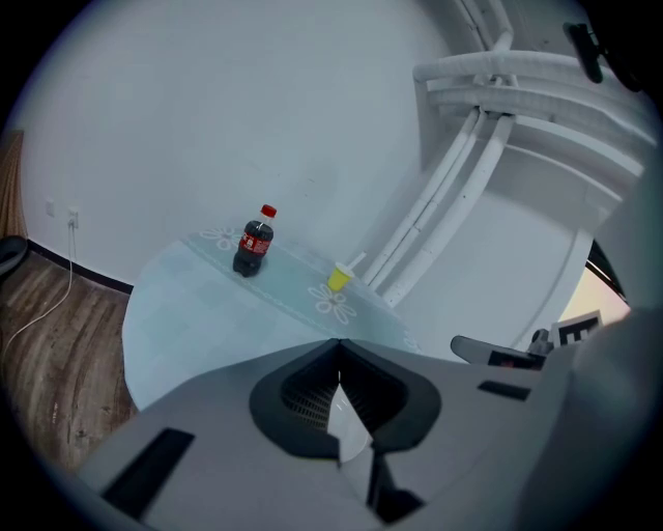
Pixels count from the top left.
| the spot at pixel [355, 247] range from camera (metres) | 1.09 |
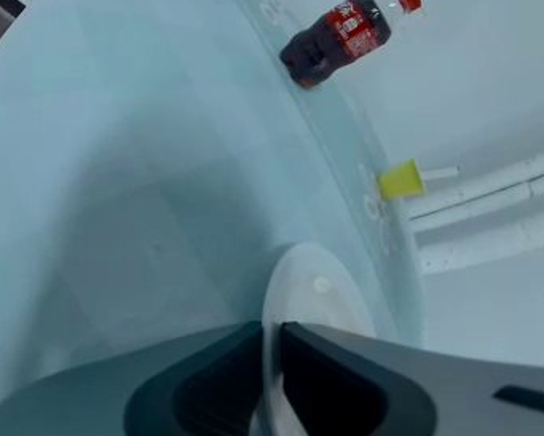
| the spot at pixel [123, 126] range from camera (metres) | 0.08 |
